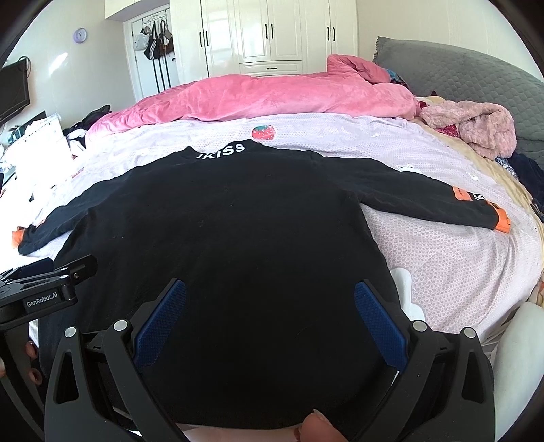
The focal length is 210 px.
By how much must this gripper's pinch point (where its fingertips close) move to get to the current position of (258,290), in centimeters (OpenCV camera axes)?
(-1.1, 1.8, 3.7)

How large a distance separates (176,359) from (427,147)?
23.60 inches

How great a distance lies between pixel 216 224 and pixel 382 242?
18.4cm

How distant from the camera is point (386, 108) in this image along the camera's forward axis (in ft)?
1.775

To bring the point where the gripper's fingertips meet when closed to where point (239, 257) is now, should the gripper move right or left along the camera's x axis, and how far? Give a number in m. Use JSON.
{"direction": "left", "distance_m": 0.030}

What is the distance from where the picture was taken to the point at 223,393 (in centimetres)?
10.7

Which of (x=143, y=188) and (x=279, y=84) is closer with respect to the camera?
(x=143, y=188)

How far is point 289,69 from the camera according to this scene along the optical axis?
2135 mm

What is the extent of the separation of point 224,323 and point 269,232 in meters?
0.104

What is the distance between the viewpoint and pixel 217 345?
0.437 feet

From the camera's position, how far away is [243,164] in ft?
1.085

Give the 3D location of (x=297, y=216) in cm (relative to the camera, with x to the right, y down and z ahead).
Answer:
(3.0, -0.8, 23.1)

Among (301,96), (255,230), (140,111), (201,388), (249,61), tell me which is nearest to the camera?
(201,388)

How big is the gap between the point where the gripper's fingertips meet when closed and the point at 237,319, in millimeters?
50

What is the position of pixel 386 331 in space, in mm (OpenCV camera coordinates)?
(49, 45, 69)

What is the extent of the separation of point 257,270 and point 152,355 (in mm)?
124

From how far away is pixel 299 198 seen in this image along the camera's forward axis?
0.822 ft

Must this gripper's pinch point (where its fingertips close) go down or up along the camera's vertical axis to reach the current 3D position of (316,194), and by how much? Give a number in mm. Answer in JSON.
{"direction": "up", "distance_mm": 73}

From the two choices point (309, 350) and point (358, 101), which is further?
point (358, 101)

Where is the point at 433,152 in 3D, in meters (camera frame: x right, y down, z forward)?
(0.391, -0.170, 0.364)

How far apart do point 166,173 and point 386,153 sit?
42.5 cm

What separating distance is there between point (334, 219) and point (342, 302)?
0.318 ft

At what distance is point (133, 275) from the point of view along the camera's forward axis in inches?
7.01

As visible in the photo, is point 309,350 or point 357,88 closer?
point 309,350

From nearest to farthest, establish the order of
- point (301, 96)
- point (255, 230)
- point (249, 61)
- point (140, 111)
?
point (255, 230) → point (301, 96) → point (140, 111) → point (249, 61)

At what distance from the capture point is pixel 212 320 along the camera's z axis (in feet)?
0.484

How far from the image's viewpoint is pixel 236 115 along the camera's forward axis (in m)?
0.534
